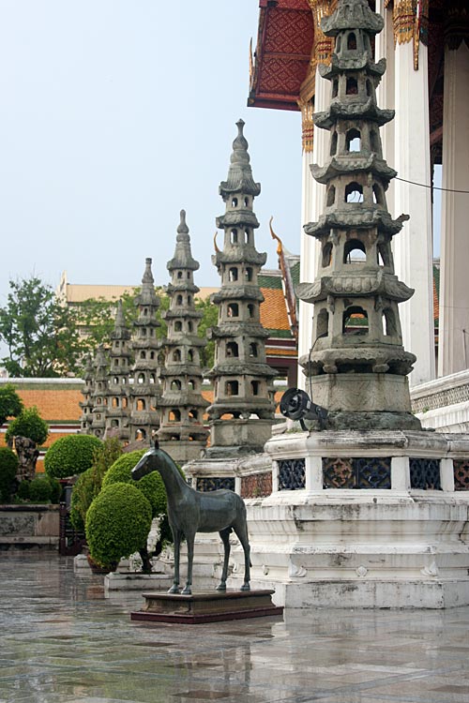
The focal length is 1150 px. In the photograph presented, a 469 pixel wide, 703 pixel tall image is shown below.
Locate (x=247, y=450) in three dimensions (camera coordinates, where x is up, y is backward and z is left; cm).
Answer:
(-192, -2233, -25)

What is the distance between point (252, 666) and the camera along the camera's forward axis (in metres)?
9.27

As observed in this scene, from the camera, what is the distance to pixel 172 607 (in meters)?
12.7

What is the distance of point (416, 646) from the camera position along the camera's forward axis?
411 inches

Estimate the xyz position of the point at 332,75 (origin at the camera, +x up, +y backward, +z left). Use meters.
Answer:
(4.30, -17.92, -1.53)

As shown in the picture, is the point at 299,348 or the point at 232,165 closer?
the point at 232,165

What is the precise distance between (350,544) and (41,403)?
1987 inches

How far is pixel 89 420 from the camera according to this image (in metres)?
55.6

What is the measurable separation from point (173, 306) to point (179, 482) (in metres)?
21.1

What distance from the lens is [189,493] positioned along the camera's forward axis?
43.2ft

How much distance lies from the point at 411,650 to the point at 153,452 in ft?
13.0

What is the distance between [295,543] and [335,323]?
3276 millimetres

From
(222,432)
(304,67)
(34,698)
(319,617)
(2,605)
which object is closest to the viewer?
(34,698)

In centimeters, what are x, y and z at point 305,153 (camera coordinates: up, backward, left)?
(684, -3966, -244)

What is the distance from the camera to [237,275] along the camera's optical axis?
80.6 feet

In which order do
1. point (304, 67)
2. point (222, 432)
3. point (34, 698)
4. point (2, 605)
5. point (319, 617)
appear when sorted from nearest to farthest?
point (34, 698)
point (319, 617)
point (2, 605)
point (222, 432)
point (304, 67)

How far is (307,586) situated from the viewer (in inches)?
566

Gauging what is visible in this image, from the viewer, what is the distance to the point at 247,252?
24344 millimetres

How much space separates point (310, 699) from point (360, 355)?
8.42 m

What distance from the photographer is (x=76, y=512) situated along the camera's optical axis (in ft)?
89.2

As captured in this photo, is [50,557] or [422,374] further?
[50,557]

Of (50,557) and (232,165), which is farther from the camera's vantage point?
(50,557)

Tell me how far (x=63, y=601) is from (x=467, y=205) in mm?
20855
